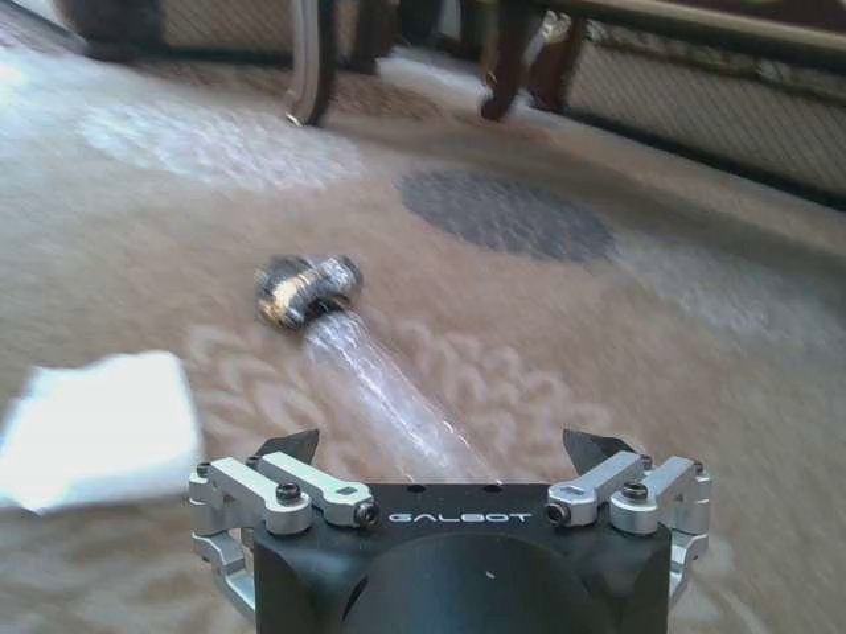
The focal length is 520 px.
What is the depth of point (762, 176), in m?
1.528
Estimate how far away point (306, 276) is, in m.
0.473
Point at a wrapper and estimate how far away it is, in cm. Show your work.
Pixel: (307, 289)
Endpoints: (257, 291), (357, 291)
Size in pixels = 357 - 257 = 100 px
Real size ~ 9.4 cm
Distance from the camera = focal length * real size / size in pixels = 520 * 9.4 / 100 = 48.9 cm
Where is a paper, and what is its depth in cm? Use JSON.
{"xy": [99, 423], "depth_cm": 32.2}
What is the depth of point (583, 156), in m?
1.350
